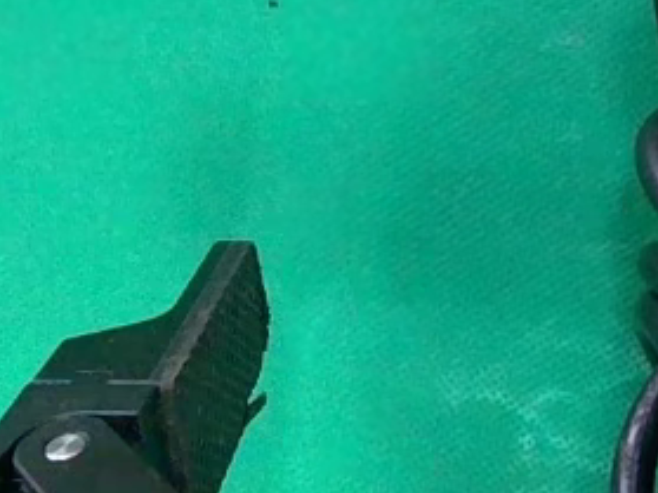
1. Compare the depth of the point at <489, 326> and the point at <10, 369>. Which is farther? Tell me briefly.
I'd go with the point at <10, 369>.
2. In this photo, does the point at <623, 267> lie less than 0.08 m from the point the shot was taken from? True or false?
false
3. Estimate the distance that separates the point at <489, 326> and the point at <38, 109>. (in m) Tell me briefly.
It's about 0.098 m.
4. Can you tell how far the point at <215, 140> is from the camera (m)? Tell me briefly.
It's roughly 0.200 m from the lens.
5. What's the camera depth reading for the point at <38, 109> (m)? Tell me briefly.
Looks like 0.212 m.
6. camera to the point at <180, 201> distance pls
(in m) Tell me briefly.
Somewhere near 0.203 m.
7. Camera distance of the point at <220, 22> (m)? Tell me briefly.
Looks like 0.198 m.
